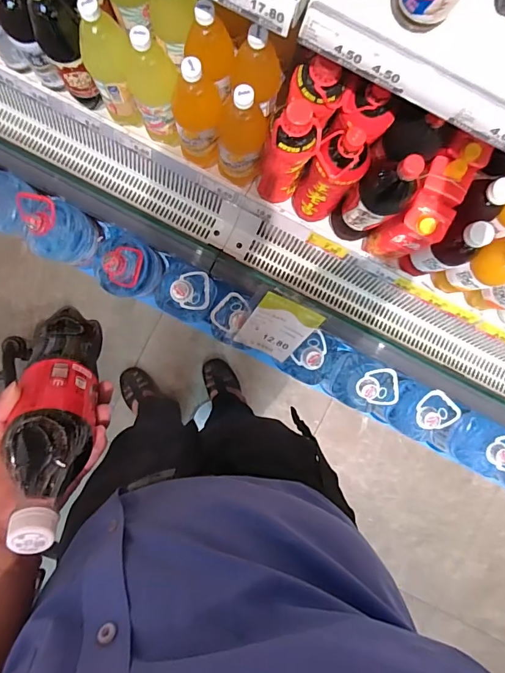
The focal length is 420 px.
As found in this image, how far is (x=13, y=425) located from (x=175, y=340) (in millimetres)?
937

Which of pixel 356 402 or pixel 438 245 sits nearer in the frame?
pixel 438 245

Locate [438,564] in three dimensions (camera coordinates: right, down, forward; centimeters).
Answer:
(56.0, 68.9, 131.9)

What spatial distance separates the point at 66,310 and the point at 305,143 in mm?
436

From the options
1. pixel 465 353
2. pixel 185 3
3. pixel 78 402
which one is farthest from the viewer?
pixel 465 353

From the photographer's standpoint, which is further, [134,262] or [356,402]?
[356,402]

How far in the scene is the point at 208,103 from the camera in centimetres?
67.0

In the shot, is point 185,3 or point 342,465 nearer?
point 185,3

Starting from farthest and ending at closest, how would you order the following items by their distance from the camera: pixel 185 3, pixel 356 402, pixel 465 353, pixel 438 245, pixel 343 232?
pixel 356 402
pixel 465 353
pixel 343 232
pixel 438 245
pixel 185 3

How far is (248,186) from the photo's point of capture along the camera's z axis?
2.880 ft

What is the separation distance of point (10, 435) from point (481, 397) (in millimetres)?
1072

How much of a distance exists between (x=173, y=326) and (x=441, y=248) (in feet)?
2.583

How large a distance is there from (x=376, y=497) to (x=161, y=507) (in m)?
1.131

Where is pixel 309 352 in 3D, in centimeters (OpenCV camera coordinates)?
(13.5, 3.5, 100.4)

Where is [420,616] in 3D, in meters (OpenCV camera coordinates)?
(0.534, 0.890, 1.390)

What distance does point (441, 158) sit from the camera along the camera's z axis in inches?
27.08

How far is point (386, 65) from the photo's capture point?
502 millimetres

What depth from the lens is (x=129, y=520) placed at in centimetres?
33.2

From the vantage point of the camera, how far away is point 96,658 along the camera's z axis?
0.819 feet

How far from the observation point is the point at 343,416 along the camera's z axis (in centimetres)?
130.0

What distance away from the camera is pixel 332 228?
2.910 feet

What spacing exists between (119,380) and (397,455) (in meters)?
0.884

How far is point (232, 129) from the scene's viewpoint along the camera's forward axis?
67.6 centimetres
